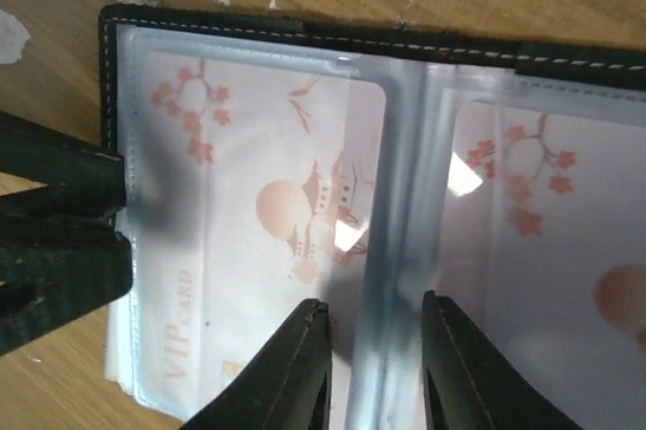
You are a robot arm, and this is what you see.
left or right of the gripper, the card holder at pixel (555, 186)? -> Right, as far as I can tell.
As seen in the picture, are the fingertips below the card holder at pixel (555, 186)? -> Yes.
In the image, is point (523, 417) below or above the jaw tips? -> Point (523, 417) appears below the jaw tips in the image.
